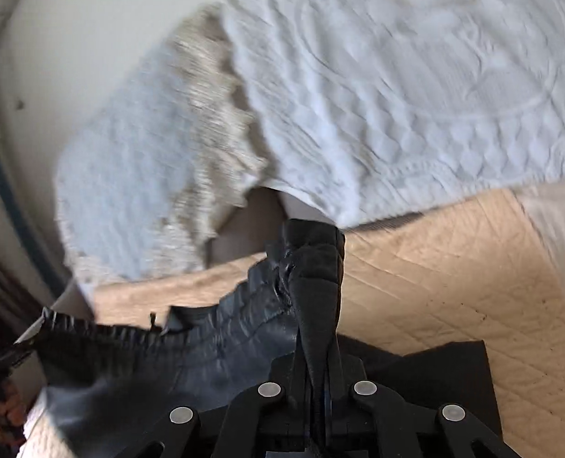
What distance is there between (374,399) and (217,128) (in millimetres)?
431

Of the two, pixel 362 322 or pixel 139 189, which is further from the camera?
pixel 139 189

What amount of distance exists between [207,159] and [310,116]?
0.17 meters

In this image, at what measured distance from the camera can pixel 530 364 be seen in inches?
5.23

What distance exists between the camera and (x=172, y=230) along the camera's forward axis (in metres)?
0.47

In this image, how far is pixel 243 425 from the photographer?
0.192 ft

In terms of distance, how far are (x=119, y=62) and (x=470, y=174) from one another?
0.64 m

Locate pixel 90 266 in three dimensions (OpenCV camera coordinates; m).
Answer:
(-0.528, 0.084, 0.640)

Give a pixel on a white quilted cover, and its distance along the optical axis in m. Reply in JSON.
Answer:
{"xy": [430, 91], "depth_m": 0.287}

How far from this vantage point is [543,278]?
17.5 centimetres

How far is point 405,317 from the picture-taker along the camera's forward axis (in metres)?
0.24

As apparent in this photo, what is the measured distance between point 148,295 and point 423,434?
56.4 cm

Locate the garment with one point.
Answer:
(206,352)

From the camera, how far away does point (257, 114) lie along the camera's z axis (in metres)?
0.40

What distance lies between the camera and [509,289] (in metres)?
0.20

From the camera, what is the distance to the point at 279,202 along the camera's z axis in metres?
0.46

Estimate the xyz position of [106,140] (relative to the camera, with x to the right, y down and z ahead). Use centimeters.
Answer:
(-38.6, -20.2, 51.2)

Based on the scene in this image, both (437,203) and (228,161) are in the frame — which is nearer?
(437,203)

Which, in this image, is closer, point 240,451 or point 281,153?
point 240,451
